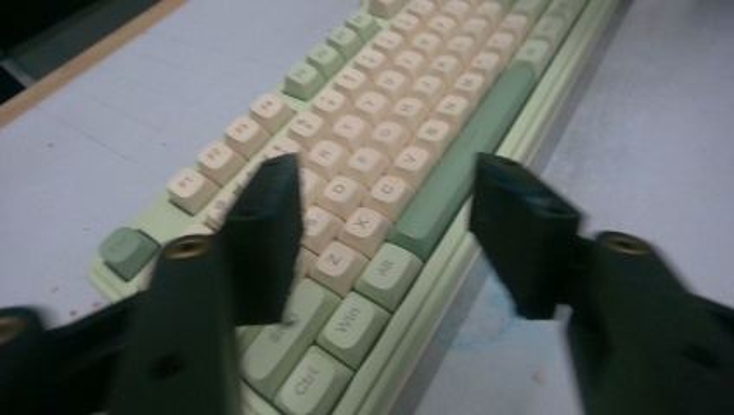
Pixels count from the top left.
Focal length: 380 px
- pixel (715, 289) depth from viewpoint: 139 millimetres.
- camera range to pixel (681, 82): 201 millimetres.
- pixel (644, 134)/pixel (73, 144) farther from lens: Pixel (73, 144).
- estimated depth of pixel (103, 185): 245 millimetres.
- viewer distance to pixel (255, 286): 82 millimetres.
